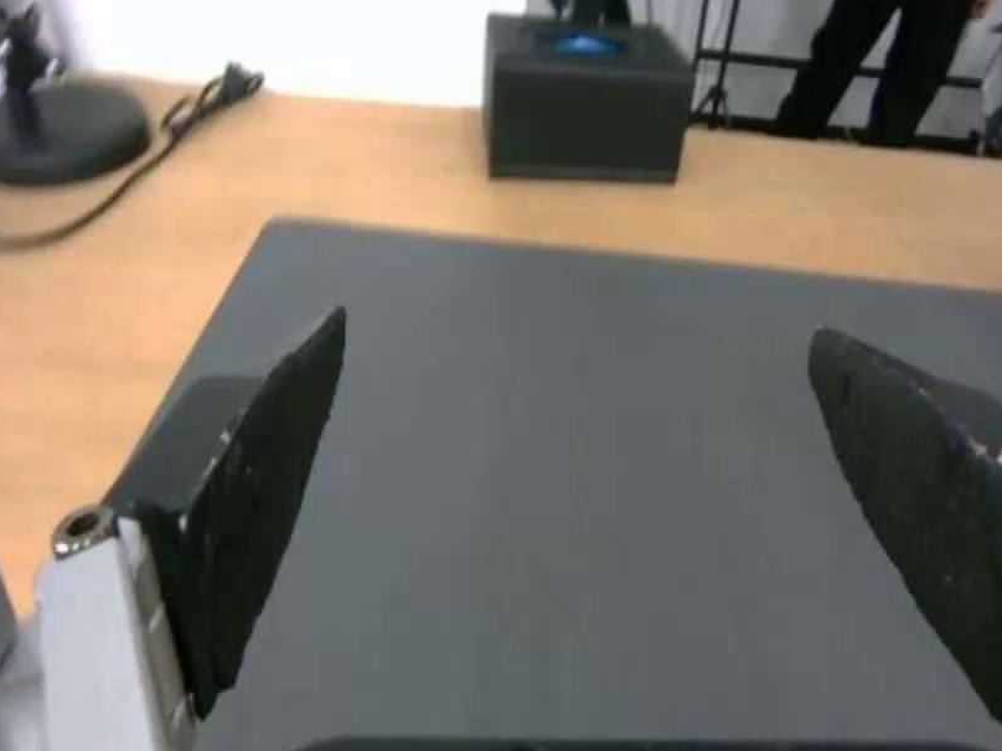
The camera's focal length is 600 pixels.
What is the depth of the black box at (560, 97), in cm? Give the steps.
Physical size: about 20.6 cm
Opposite edges: (484, 95), (689, 101)
Size in pixels = sqrt((689 - 484)^2 + (101 - 95)^2) = 205 px
Depth = focal length * physical size / size in pixels = 600 * 20.6 / 205 = 60.3 cm
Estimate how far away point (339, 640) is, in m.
0.281
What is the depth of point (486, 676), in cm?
27.8
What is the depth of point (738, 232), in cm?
58.0
